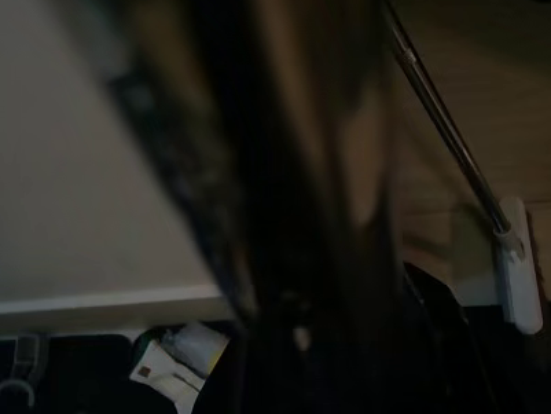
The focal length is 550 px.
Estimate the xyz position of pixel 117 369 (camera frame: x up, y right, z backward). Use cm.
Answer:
(-23.2, -22.5, -80.3)

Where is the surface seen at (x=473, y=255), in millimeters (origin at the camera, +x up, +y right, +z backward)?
(-70, 283, -778)

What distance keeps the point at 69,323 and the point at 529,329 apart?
2.086 ft

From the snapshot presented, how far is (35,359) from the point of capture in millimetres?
816

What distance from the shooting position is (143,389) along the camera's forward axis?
0.77 metres

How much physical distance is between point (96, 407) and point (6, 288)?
20.7cm

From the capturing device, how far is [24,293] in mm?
797

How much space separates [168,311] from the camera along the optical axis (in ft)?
2.59

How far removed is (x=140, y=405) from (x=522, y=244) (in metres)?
0.55

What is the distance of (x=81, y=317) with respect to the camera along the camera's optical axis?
2.688ft

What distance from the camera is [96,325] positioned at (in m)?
0.83

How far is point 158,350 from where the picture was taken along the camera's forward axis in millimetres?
756

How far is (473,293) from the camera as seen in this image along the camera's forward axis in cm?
74.7

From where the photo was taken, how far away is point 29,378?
0.80 metres

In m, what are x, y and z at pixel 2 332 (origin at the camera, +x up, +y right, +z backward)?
(-0.191, -0.414, -0.865)
